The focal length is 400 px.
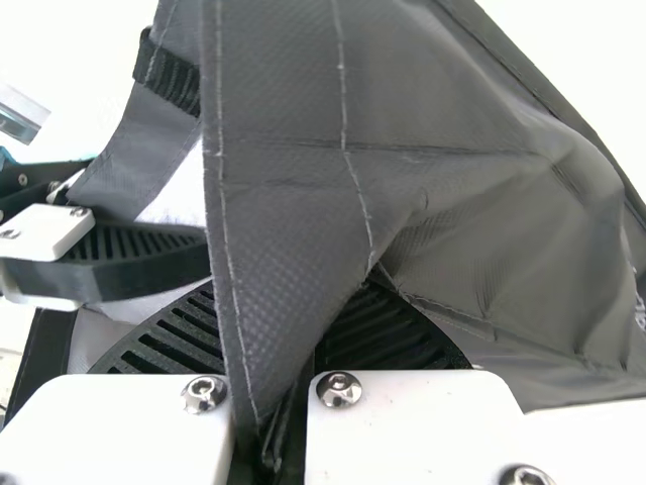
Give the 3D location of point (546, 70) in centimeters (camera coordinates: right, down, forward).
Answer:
(28.6, -22.0, 50.4)

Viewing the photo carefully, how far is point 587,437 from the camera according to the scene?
0.37 metres

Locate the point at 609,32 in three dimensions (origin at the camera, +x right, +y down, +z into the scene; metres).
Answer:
(0.309, -0.226, 0.425)

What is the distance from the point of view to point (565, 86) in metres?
0.51

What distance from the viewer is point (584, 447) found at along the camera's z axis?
0.37 meters

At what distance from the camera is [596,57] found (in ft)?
1.50

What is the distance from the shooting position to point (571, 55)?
0.47 m

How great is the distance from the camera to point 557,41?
462 mm

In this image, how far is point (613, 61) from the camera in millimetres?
451

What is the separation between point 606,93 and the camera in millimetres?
494

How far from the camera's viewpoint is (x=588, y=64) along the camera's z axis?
469 mm
